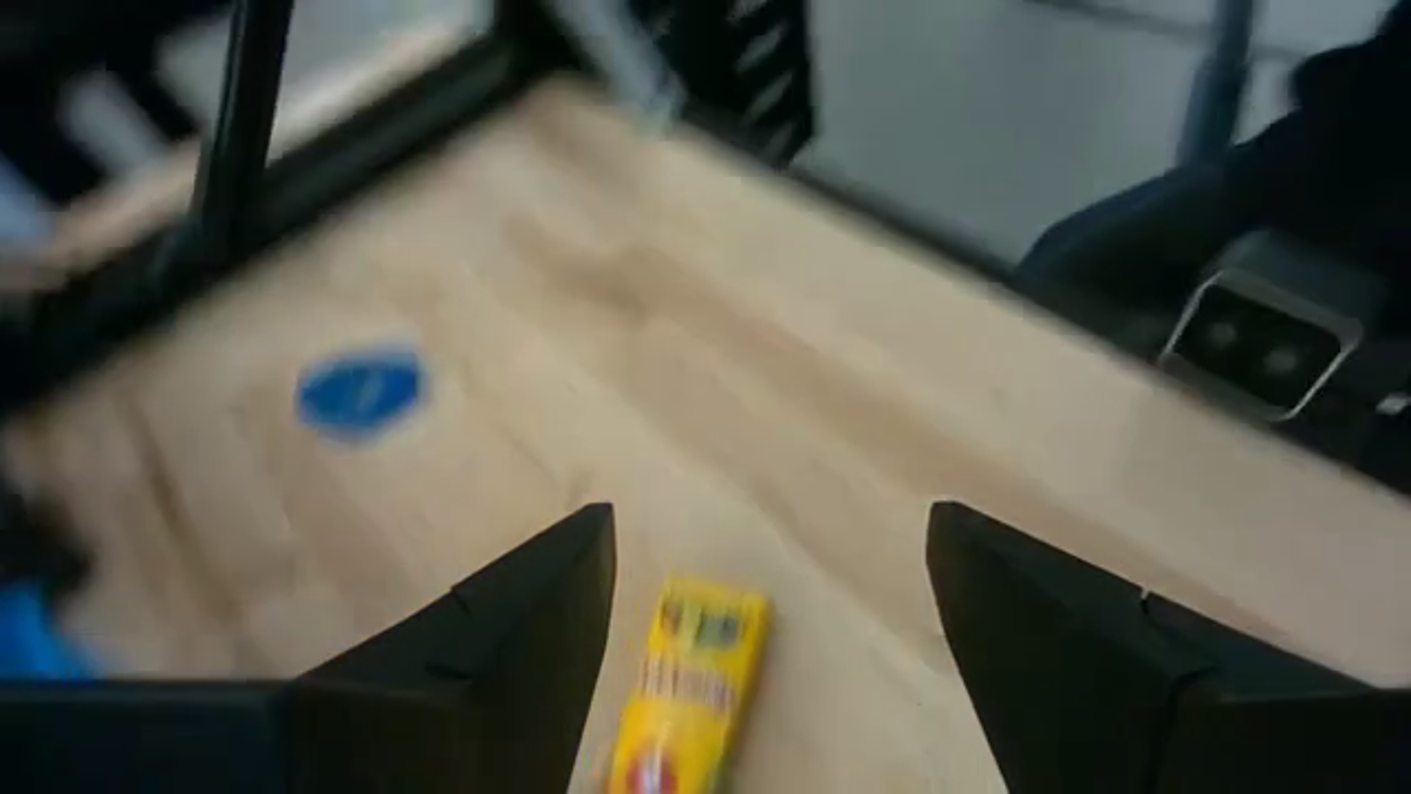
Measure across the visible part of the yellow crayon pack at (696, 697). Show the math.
Physical span ≈ 3.1 cm
Opposite edges: (640, 680), (741, 711)
Apparent span = sqrt((741 - 640)^2 + (711 - 680)^2) = 106 px
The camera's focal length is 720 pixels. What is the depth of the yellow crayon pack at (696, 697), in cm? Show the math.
Depth = focal length * physical span / apparent span = 720 * 3.1 / 106 = 21.1 cm
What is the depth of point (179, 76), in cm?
63.6
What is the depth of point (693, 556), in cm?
25.5
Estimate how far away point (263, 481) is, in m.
0.31
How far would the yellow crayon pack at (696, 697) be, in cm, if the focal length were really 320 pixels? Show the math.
Depth = focal length * physical span / apparent span = 320 * 3.1 / 106 = 9.4 cm
